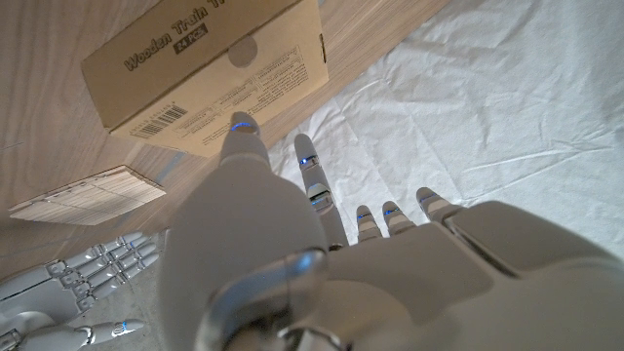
Prompt: What's the depth of the spot at pixel <281, 99> in this frame?
A: 73mm B: 143mm C: 277mm D: 537mm
Response: C

Prompt: What's the depth of the spot at pixel <433, 128> in this frame?
A: 235mm B: 441mm
Response: B

Prompt: Under 1200mm from the camera, the spot at pixel <70, 246>?
A: No B: Yes
Response: B

Prompt: Compute the depth of the spot at pixel <288, 50> in camera coordinates.
A: 202mm B: 377mm
Response: A

Prompt: Estimate how far from the lens the spot at pixel <349, 54> is.
A: 399mm B: 199mm
Response: A

